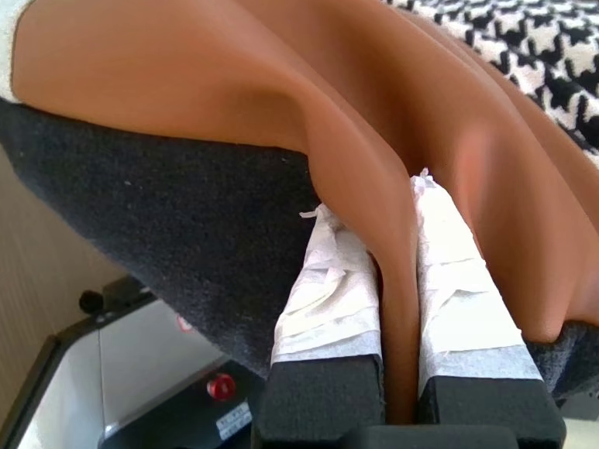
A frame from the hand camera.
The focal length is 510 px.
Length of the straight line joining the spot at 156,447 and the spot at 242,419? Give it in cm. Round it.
9 cm
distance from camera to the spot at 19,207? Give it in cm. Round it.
73 cm
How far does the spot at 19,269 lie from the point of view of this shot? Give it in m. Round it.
0.72 m
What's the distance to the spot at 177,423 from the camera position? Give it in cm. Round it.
55 cm
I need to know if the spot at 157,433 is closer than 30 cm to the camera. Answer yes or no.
No
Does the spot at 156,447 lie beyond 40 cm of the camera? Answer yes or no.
Yes
